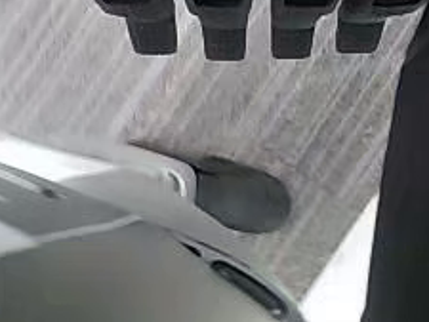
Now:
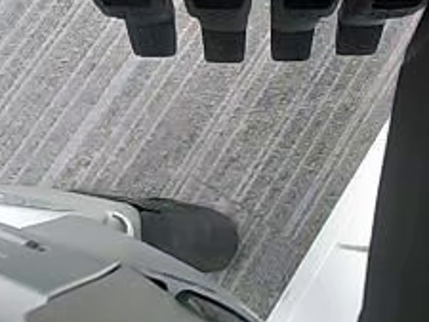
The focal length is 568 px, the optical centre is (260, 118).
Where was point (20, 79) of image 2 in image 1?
[75, 38]
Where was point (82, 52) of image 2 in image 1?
hidden
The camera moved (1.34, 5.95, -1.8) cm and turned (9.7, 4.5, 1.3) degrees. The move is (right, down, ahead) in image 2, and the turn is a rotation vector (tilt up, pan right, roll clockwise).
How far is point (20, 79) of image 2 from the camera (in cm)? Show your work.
Same point in image 1: (75, 38)
Lens distortion: small
Without the rotation = (75, 38) rotated by (-9.7, -4.5, -1.3) degrees = (25, 139)
Disparity in y = 139 − 79 = 60 px
Pixels from centre = 139 − 118 = 21 px
Depth = (focal length × move down − pixels from centre × move ahead) / disparity = (568 × 5.95 − 21 × (-1.8)) / 60 = (3379.6 − (-37.8)) / 60 = 3417.4 / 60 = 57.0 cm
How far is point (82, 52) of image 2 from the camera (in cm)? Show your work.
Same point in image 1: hidden, so can't triangulate
Depth ≈ 58.8 cm
